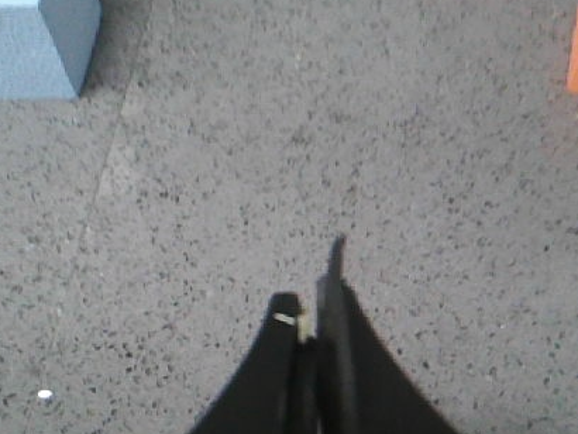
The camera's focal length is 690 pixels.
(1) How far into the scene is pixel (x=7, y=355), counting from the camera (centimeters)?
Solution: Roughly 26.2 cm from the viewpoint.
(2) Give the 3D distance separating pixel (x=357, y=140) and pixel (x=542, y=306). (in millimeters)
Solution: Best guess: 103 mm.
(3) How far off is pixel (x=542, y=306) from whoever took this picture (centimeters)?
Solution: That's 26.4 cm.
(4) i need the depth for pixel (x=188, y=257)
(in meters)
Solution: It's roughly 0.280 m from the lens.
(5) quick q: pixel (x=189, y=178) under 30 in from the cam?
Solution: Yes.
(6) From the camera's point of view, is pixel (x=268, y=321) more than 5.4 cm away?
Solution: Yes.
